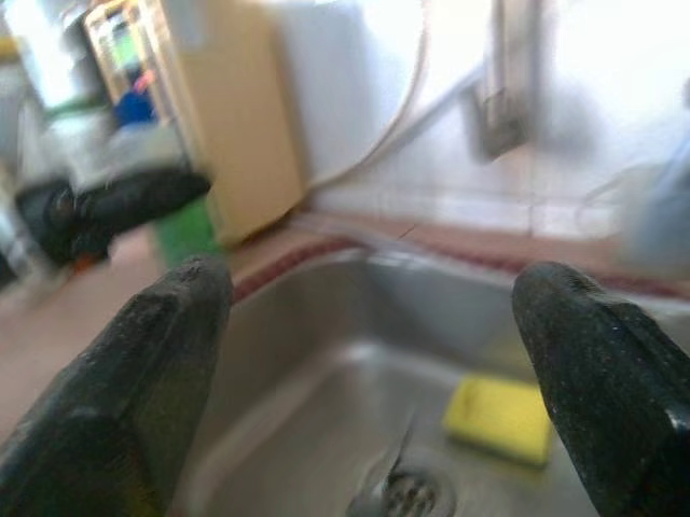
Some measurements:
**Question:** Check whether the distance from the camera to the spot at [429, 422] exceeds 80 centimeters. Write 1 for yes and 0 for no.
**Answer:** 0

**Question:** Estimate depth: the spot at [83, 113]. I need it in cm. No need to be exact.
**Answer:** 65 centimeters

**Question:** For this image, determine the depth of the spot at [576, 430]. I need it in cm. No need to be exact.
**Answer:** 8 centimeters

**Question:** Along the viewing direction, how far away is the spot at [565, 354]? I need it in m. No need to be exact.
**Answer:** 0.08 meters

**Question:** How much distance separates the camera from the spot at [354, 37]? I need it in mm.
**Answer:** 493 millimeters

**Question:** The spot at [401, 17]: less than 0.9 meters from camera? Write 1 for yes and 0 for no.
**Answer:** 1

